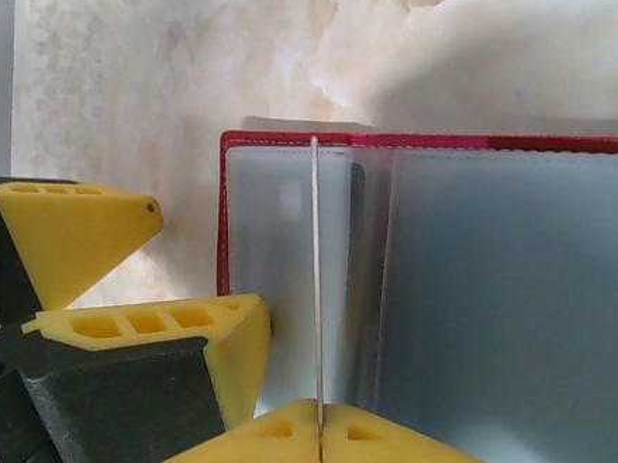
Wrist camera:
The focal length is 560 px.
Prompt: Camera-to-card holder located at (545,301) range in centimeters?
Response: 9.3

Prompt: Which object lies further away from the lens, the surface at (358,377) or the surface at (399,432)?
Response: surface at (358,377)

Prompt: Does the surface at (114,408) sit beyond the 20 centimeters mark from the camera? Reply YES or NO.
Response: NO

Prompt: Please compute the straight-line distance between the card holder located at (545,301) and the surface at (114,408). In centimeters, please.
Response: 8.7

